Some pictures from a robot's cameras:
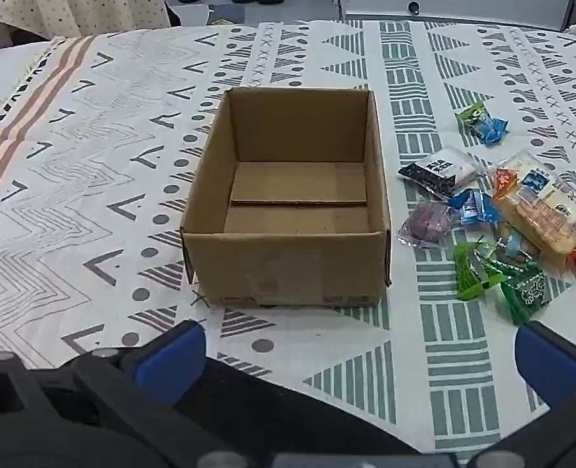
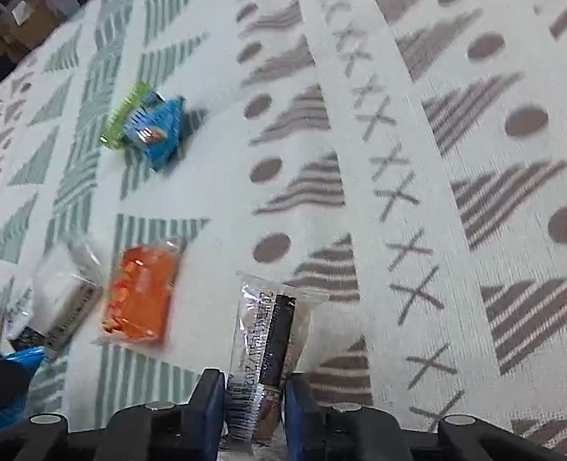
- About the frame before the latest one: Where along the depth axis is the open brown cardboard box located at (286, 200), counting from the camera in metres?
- Close to 0.479m.
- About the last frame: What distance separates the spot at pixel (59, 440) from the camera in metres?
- It's about 0.079m away.
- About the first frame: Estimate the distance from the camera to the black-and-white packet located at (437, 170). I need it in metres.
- Around 0.473m.
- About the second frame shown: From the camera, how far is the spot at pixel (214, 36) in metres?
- Its depth is about 0.343m.
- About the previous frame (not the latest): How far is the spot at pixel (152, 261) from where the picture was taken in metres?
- Close to 0.451m.
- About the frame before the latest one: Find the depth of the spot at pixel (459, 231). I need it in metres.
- Close to 0.450m.
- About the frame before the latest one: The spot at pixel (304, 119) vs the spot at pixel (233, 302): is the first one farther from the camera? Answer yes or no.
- yes
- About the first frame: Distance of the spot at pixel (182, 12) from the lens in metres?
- About 1.864m.
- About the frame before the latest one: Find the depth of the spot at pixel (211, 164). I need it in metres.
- The spot at pixel (211, 164) sits about 0.420m away.
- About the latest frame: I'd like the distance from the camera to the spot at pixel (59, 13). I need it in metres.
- About 2.045m from the camera.
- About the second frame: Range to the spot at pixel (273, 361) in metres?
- Estimated at 0.129m.
